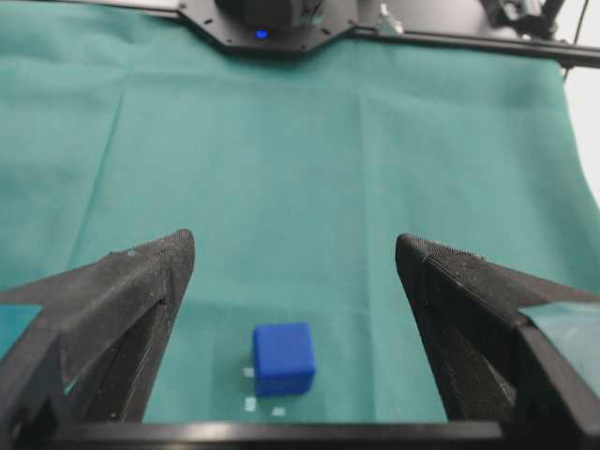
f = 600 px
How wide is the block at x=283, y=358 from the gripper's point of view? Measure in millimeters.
~40 mm
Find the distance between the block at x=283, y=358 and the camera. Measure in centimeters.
~39.4 cm
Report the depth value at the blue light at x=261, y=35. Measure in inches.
~24.8 in
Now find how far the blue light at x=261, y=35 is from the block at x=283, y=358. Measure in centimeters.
~37.3 cm
